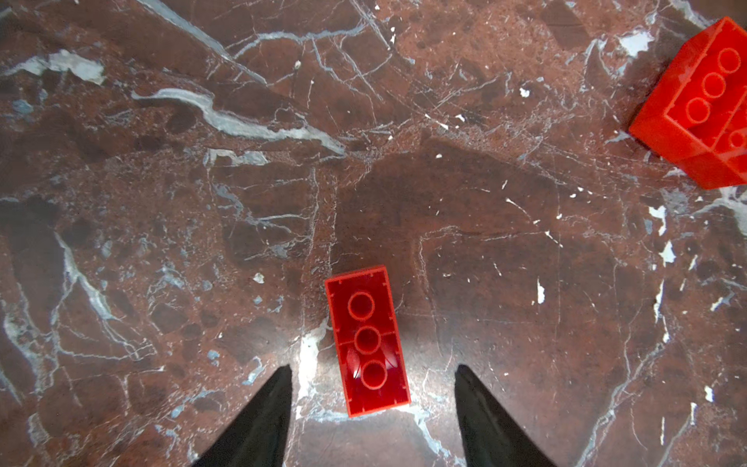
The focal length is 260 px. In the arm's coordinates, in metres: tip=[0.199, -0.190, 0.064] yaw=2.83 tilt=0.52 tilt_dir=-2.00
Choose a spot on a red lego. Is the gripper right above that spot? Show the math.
Red lego: at (359, 292)
Where the gripper would land: (367, 344)
Offset right in the image ≈ -0.005 m
Offset up in the image ≈ 0.024 m
Image right, in the arm's axes = (cos(yaw), sin(yaw)) = (cos(2.83), sin(2.83)) = (-0.952, 0.307)
Image up, in the arm's axes = (-sin(yaw), cos(yaw)) = (-0.307, -0.952)
Move = offset right · image right + offset up · image up = -0.005 · (-0.952, 0.307) + 0.024 · (-0.307, -0.952) = (-0.003, -0.024) m
Target = tip + move = (0.199, -0.190) + (-0.003, -0.024) = (0.196, -0.214) m
Distance to move = √((-0.003)² + (-0.024)²) = 0.024 m
Lined up (within 0.02 m)? 0.024 ≥ 0.02, so no
